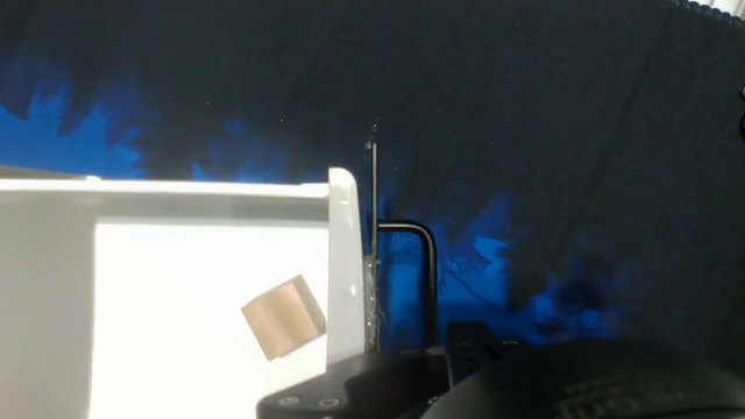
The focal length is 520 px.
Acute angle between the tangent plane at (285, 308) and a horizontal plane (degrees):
1
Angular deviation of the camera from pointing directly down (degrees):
3
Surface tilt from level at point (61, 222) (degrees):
82
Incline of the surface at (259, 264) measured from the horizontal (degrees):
1
